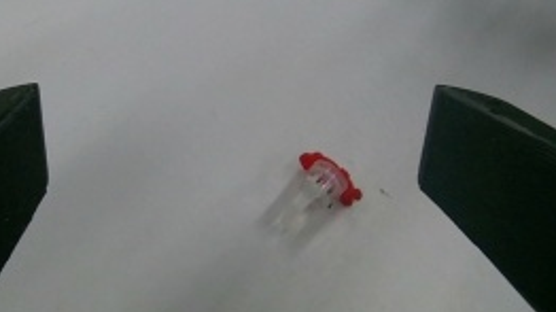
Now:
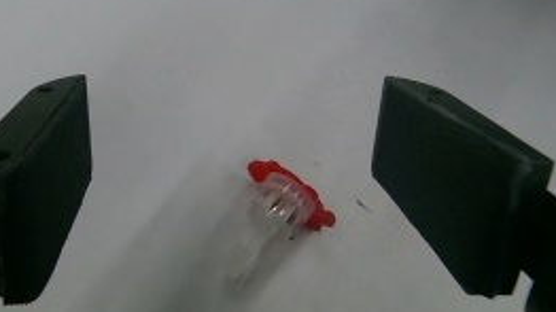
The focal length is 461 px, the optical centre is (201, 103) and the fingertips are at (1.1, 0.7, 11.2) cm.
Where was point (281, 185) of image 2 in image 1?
[323, 168]
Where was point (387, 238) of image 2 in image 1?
[401, 215]
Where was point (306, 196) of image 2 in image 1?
[341, 176]
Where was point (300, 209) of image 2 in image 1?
[336, 185]
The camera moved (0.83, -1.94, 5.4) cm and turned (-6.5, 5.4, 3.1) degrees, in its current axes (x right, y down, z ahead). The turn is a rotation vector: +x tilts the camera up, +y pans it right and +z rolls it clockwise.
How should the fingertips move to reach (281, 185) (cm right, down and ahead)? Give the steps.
Same point in image 1: (323, 168)
Lens distortion: small
Without the rotation = (323, 168) rotated by (6.5, -5.4, -3.1) degrees = (278, 109)
Shift in y = 109 - 185 = -76 px
Pixels from centre = 109 - 103 = 6 px
Depth = (focal length * move down - pixels from centre * move ahead) / shift = (461 * (-1.94) - 6 * 5.4) / (-76) = (-894.34 - 32.4) / (-76) = -926.74 / (-76) = 12.2 cm
Right of the camera = (x - centre x) * depth / focal length = (281 - 201) * 12.2 / 461 = 2.1 cm
Down from the camera = (y - centre y) * depth / focal length = (185 - 103) * 12.2 / 461 = 2.2 cm
From the fingertips = (right, down, depth) - fingertips = (2.1, 2.2, 12.2) - (1.1, 0.7, 11.2) = (1.0, 1.5, 1.0) cm
Between the fingers? maybe
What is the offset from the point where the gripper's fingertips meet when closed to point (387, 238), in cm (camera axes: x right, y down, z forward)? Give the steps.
Same point in image 1: (401, 215)
Lens distortion: small
Without the rotation = (401, 215) rotated by (6.5, -5.4, -3.1) degrees = (352, 149)
Shift in y = 149 - 238 = -89 px
Pixels from centre = 149 - 103 = 46 px
Depth = (focal length * move down - pixels from centre * move ahead) / shift = (461 * (-1.94) - 46 * 5.4) / (-89) = (-894.34 - 248.4) / (-89) = -1142.74 / (-89) = 12.8 cm
Right of the camera = (x - centre x) * depth / focal length = (387 - 201) * 12.8 / 461 = 5.2 cm
Down from the camera = (y - centre y) * depth / focal length = (238 - 103) * 12.8 / 461 = 3.7 cm
From the fingertips = (right, down, depth) - fingertips = (5.2, 3.7, 12.8) - (1.1, 0.7, 11.2) = (4.1, 3.0, 1.6) cm
Between the fingers? no
